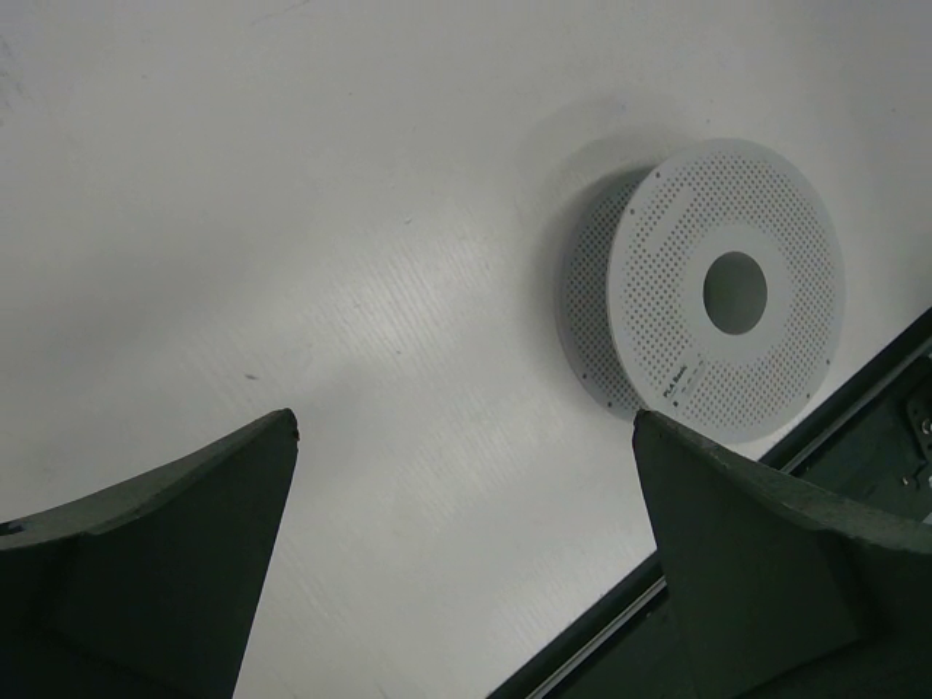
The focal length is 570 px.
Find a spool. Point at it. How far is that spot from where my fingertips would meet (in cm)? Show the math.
Where the fingertips would meet: pixel (462, 424), depth ~ 14.9 cm
Spool: pixel (728, 293), depth ~ 40.0 cm
Forward = object depth - fingertip depth = 40.0 - 14.9 = 25.1 cm
Right of the fingertips ~ 18.4 cm
Down from the fingertips ~ -6.3 cm
Distance = sqrt(forward**2 + right**2 + down**2) = sqrt(25.1**2 + 18.4**2 + (-6.3)**2) = 31.8 cm
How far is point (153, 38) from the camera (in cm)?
30.6
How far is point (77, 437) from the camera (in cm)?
30.3
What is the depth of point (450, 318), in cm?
37.1
